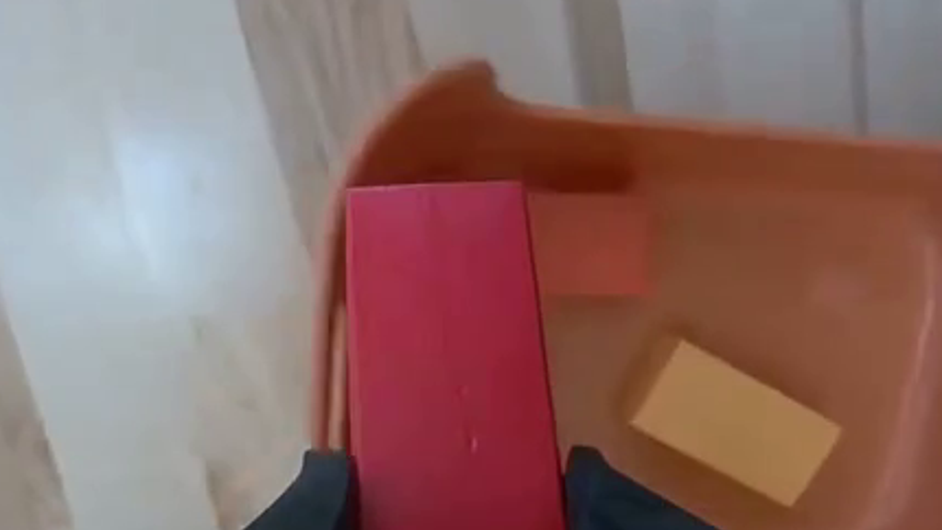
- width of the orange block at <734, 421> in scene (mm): 29
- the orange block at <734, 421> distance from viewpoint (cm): 21
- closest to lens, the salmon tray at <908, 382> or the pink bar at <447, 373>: pink bar
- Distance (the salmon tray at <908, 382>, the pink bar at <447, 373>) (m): 0.20
